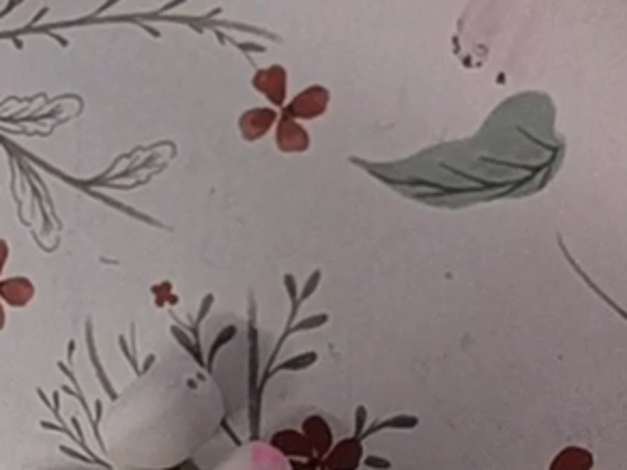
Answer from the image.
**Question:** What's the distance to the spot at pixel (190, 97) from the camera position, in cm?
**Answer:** 10.5 centimeters.

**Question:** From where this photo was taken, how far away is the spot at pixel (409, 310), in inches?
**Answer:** 3.9 inches.

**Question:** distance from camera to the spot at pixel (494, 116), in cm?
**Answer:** 9.7 centimeters.

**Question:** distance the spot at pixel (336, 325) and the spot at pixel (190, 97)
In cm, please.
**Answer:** 3.9 centimeters.

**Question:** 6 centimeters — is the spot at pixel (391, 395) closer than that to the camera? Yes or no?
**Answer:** No.

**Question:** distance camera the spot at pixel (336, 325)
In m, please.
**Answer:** 0.100 meters.

